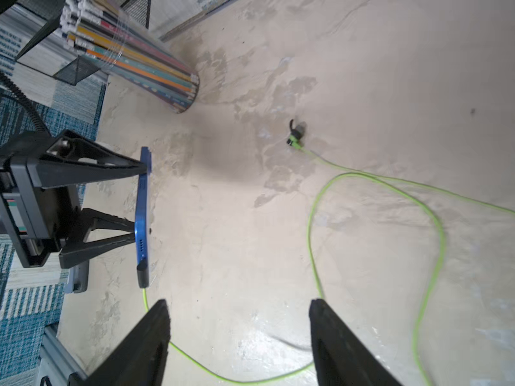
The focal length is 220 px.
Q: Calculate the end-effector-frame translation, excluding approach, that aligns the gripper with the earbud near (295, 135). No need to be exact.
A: You'd go 7 cm right and 3 cm up.
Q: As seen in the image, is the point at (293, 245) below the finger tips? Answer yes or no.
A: No.
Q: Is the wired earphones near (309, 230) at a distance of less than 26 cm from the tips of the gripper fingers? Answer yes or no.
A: Yes.
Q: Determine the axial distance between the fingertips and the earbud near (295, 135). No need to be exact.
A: 21 cm more.
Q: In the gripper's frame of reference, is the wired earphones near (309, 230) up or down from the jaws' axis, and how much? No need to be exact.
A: Shift 6 cm down.
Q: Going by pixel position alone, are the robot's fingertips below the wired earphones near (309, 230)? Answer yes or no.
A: Yes.
